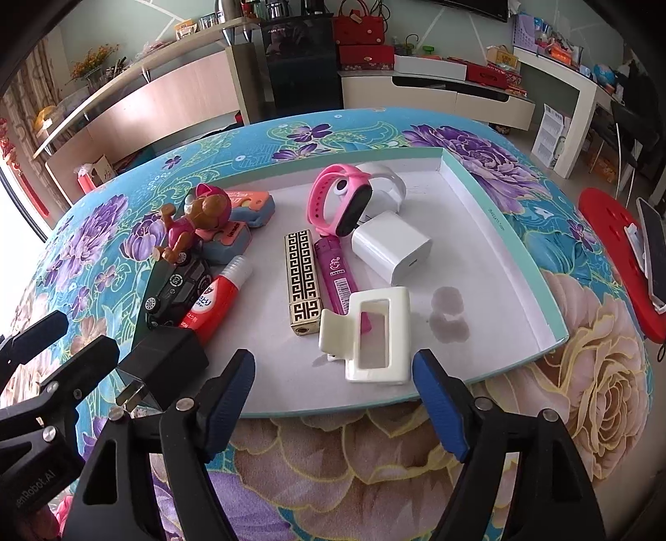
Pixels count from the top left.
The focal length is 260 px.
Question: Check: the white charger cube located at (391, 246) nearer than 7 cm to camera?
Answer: No.

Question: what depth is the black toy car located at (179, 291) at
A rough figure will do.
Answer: I'd say 16 cm.

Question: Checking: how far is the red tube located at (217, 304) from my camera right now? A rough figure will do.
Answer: Approximately 16 cm.

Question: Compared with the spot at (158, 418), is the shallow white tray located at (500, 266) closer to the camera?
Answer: No.

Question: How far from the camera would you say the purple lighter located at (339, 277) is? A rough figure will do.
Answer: That's 17 cm.

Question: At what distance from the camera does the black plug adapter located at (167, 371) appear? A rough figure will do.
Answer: Looks like 12 cm.

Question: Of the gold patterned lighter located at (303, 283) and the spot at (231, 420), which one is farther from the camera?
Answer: The gold patterned lighter located at (303, 283) is the more distant one.

